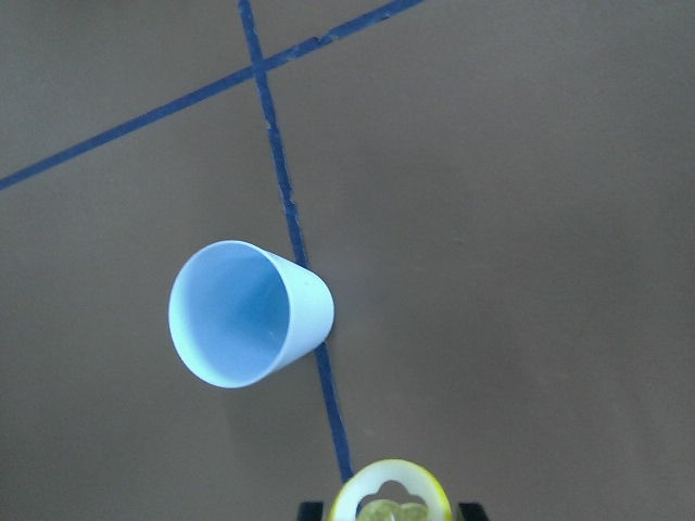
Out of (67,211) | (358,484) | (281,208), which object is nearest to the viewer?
(358,484)

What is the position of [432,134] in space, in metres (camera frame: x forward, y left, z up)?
(0.322, -0.054, 0.080)

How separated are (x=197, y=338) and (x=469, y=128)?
0.207 meters

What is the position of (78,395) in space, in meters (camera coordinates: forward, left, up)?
(0.402, 0.216, -0.110)

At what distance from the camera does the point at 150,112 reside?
401mm

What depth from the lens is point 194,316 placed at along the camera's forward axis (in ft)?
0.949

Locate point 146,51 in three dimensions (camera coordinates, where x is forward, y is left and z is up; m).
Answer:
(0.407, 0.165, 0.168)

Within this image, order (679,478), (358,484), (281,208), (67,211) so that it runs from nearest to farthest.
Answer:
(358,484) → (679,478) → (281,208) → (67,211)

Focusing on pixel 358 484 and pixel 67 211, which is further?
pixel 67 211

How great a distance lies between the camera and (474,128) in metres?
0.313

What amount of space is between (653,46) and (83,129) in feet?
1.382

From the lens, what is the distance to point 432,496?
0.494 feet

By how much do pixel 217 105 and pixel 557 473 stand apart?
0.335 metres

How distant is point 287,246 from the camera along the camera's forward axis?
350mm

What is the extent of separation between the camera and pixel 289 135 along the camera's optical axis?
357 millimetres

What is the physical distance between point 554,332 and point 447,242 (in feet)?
0.265

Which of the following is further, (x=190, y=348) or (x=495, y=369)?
(x=495, y=369)

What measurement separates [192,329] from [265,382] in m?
0.084

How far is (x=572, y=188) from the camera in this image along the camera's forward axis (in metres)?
0.291

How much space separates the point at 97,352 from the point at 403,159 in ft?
0.929

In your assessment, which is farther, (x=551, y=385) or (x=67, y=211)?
(x=67, y=211)

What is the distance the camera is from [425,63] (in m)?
0.327

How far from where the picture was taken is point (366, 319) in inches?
12.85
